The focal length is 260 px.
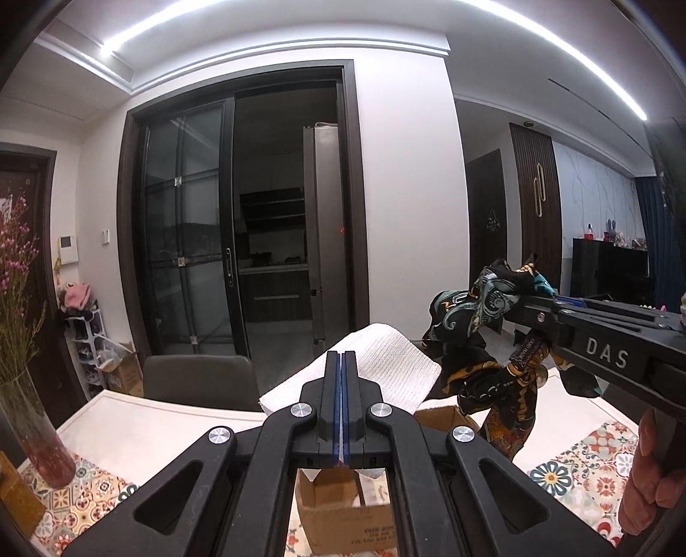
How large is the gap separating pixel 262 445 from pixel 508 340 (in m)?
3.090

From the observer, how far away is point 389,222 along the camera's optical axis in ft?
4.351

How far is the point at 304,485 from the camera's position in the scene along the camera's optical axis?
243 millimetres

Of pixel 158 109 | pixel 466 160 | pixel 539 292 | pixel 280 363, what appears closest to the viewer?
pixel 539 292

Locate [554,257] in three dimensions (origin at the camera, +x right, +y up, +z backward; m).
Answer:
(2.329, 0.372, -2.155)

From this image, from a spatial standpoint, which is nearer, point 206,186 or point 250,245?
point 206,186

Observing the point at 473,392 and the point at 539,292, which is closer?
the point at 539,292

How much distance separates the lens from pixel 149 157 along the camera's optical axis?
1.264 meters

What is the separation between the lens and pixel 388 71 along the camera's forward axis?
1.135 metres

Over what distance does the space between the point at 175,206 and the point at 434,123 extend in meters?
1.632

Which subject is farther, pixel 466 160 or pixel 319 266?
pixel 466 160

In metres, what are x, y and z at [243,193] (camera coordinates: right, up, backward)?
(-1.311, 1.323, -3.234)

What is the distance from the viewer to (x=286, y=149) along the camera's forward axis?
3.023 m

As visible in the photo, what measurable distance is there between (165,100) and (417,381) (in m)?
1.971

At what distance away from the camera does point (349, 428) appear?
75mm

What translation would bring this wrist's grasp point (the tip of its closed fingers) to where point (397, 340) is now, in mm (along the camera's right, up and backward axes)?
(34, 6, -20)

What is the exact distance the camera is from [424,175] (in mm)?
1279

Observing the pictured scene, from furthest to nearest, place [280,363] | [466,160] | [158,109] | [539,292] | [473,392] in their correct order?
[466,160], [280,363], [158,109], [473,392], [539,292]

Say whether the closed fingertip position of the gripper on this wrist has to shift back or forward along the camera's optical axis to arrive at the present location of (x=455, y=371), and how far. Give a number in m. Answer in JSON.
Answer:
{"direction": "forward", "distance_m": 0.064}

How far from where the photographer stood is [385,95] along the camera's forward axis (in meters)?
1.175

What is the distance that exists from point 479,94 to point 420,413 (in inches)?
102.53

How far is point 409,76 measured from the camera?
3.752 feet

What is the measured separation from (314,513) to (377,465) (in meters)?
0.212

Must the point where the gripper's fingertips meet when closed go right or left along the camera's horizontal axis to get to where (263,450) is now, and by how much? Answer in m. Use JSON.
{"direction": "left", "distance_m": 0.020}

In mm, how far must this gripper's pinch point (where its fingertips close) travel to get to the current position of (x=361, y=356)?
14

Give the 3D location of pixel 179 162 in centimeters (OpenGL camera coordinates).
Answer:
(-101.2, 81.2, -129.0)

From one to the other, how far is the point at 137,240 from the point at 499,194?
3419mm
